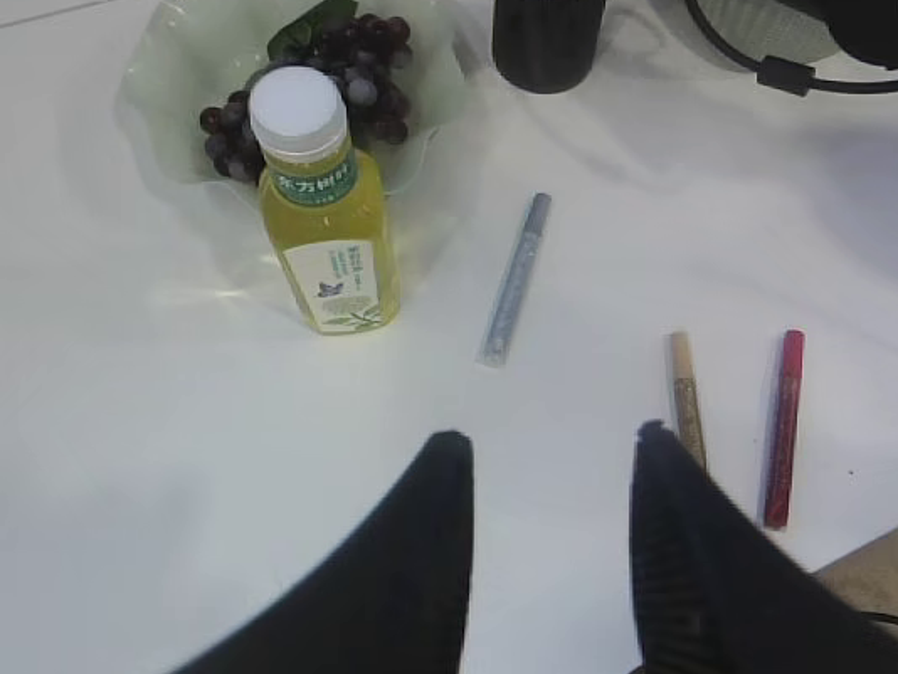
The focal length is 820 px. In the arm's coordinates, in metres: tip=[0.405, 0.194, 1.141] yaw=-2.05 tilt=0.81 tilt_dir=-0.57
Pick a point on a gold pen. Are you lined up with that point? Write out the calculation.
Gold pen: at (688, 400)
Where the gripper would land if it went straight down: (480, 617)
Gap right in the image: about 0.124 m
Gap up in the image: about 0.125 m
Image right, in the arm's axes = (cos(yaw), sin(yaw)) = (cos(-2.05), sin(-2.05)) = (-0.461, -0.887)
Image up, in the arm's axes = (-sin(yaw), cos(yaw)) = (0.887, -0.461)
Move = gap right * image right + gap up * image up = 0.124 * (-0.461, -0.887) + 0.125 * (0.887, -0.461) = (0.054, -0.168) m
Goal = tip + move = (0.405, 0.194) + (0.054, -0.168) = (0.459, 0.026) m
Length of the move = sqrt(0.054^2 + (-0.168)^2) = 0.176 m
Lined up (within 0.02 m)? 0.176 >= 0.02, so no
